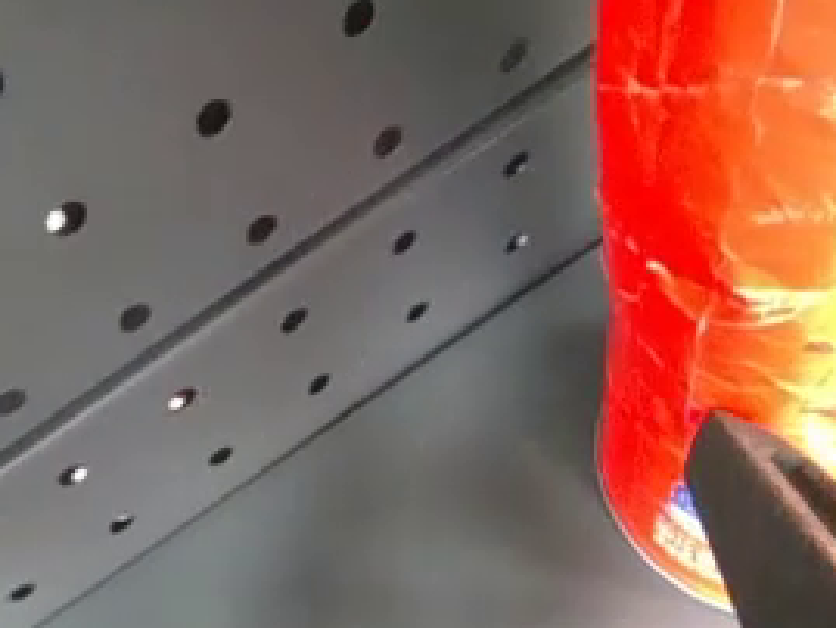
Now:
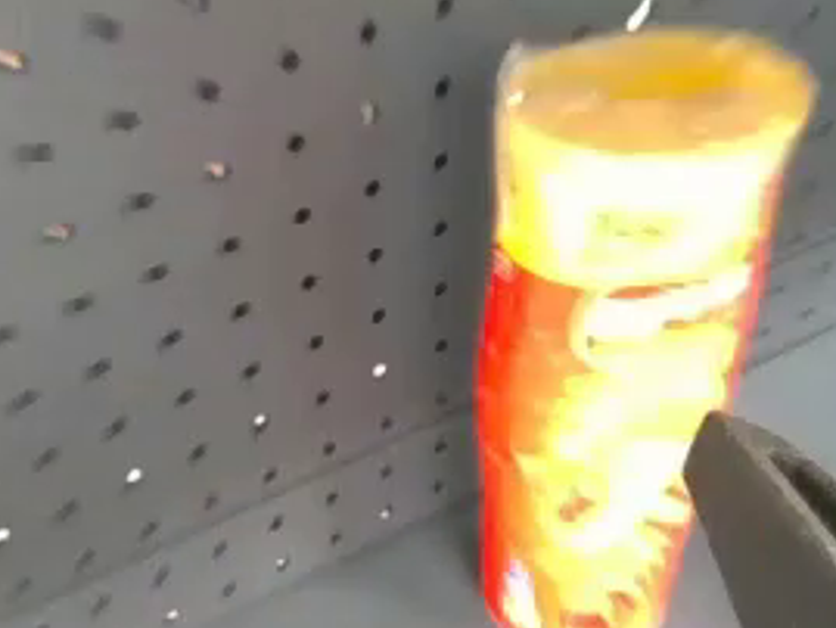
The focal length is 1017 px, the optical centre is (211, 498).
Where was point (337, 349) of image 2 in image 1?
out of view
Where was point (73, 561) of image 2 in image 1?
out of view
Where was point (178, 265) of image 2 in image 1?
out of view
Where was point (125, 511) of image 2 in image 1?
out of view
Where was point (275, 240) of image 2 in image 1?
out of view
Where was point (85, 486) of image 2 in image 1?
out of view
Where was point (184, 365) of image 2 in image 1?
out of view
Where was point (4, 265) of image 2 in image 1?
out of view
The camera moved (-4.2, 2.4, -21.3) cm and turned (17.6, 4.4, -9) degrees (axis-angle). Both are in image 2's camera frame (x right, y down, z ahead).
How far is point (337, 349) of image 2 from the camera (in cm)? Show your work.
Same point in image 1: out of view, so can't triangulate
Depth by eye: about 35.6 cm
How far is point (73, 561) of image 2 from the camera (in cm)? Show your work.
Same point in image 1: out of view, so can't triangulate
Depth by eye: about 36.2 cm
